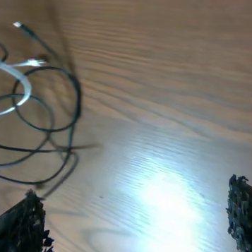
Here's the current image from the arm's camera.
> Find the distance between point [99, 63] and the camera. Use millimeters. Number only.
332
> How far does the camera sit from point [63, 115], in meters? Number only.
0.376
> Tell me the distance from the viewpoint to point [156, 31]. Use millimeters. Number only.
289
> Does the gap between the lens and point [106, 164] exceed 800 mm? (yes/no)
No
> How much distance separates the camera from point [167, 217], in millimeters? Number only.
330
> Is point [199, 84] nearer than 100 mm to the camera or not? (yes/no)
No
